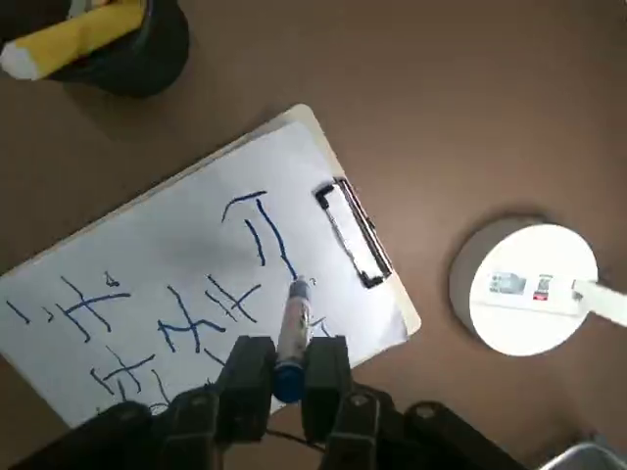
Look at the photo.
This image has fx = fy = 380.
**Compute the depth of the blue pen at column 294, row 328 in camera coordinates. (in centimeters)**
Looking through the camera, the blue pen at column 294, row 328 is about 16.1 centimeters away.

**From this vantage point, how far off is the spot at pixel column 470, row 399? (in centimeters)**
Looking through the camera, the spot at pixel column 470, row 399 is about 37.3 centimeters away.

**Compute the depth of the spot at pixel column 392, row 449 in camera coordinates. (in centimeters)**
From the viewpoint of this photo, the spot at pixel column 392, row 449 is 9.3 centimeters away.

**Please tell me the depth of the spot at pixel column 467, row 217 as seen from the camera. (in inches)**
From where the picture was taken, the spot at pixel column 467, row 217 is about 12.9 inches away.

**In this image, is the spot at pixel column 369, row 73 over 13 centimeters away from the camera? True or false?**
True.

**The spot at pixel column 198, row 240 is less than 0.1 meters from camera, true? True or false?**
False.

